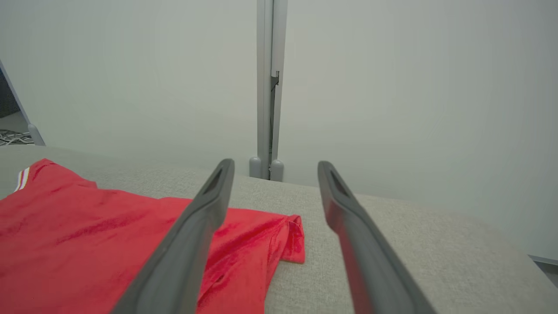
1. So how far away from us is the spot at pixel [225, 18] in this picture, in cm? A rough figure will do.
Depth: 49 centimeters.
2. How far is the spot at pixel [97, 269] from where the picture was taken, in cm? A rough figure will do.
The depth is 20 centimeters.
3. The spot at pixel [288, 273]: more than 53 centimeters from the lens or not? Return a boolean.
False
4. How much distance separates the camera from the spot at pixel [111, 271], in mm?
It's 195 millimeters away.
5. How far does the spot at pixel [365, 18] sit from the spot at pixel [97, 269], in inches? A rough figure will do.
23 inches
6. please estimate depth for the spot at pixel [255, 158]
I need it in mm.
It's 662 millimeters away.
